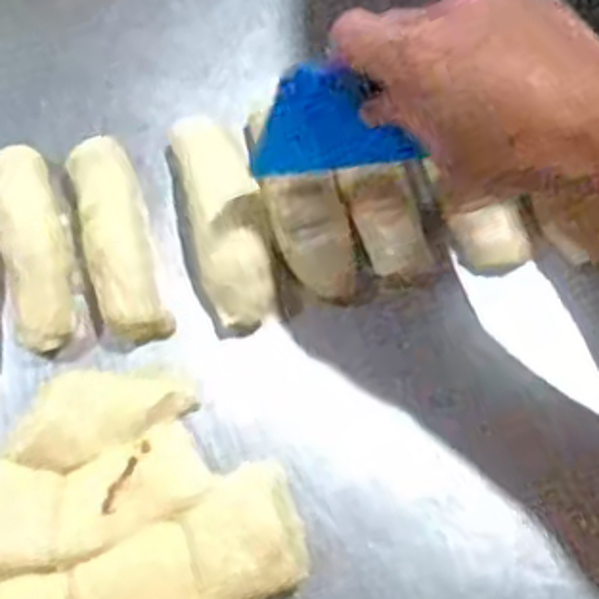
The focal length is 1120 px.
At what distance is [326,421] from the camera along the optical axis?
537mm

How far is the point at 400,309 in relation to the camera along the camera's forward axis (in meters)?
0.556

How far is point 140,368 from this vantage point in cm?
54.3

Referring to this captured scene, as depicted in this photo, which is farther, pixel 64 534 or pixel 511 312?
pixel 511 312

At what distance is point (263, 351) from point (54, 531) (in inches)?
5.03

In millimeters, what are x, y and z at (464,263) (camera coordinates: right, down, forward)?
(81, -18, 559)

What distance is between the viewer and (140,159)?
0.576 m

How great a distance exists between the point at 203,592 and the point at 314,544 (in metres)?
0.057

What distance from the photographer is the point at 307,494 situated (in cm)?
53.0

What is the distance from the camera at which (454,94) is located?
0.411m

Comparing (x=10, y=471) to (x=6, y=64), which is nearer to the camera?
(x=10, y=471)

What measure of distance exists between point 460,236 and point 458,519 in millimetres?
135

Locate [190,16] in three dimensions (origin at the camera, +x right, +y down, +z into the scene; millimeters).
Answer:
(-58, -151, 588)

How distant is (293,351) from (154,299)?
0.237 feet

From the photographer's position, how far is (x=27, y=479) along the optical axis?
51.3 cm

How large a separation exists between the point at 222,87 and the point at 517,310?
0.620 feet

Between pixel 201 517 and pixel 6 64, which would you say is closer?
pixel 201 517

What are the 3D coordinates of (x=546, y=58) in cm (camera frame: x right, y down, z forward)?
(8.9, -8.7, 40.7)

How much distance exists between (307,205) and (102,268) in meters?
0.105

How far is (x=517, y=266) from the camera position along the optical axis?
0.552m

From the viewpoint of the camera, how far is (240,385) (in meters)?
0.542
